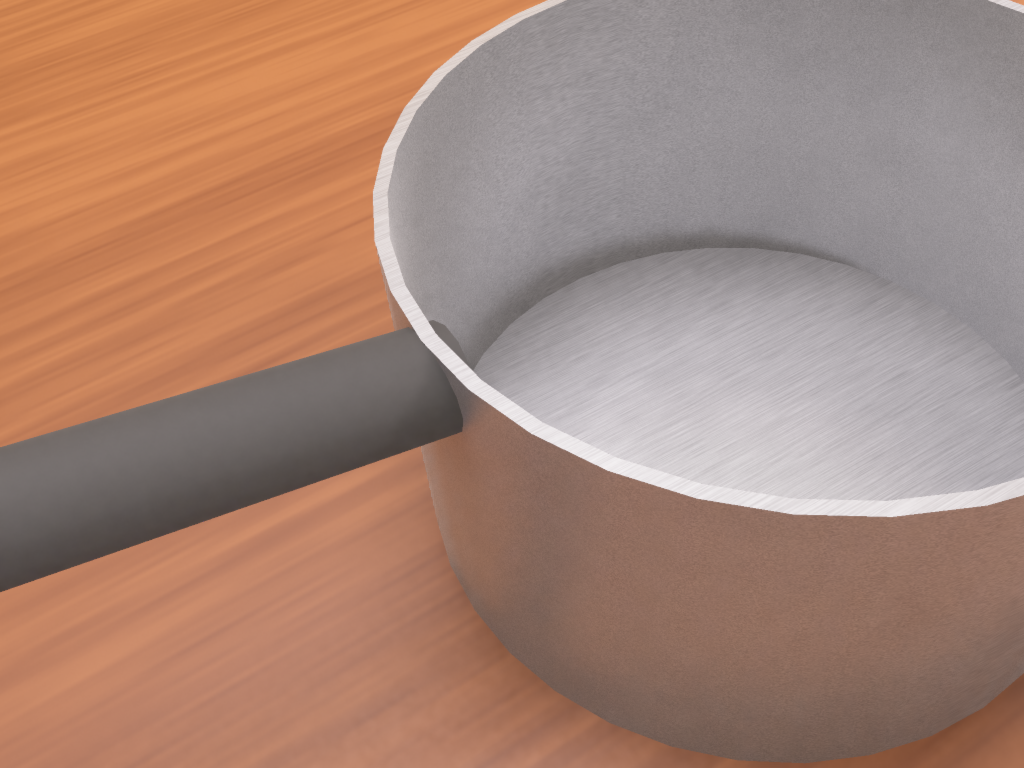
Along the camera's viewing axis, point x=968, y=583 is 7.8 inches out.
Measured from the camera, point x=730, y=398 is 12.4 inches away.
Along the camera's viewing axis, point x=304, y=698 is 10.5 inches out.
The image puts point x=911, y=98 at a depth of 11.8 inches.
